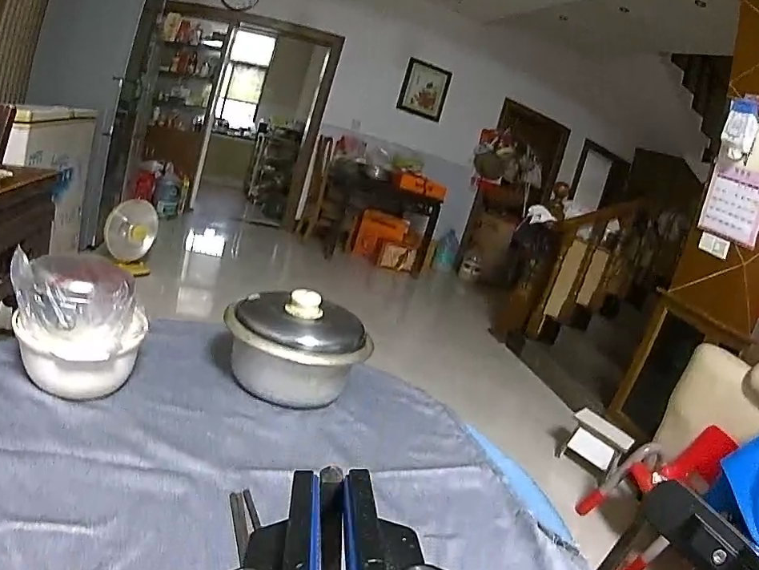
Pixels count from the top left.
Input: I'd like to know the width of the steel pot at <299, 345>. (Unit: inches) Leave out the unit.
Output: 7.9
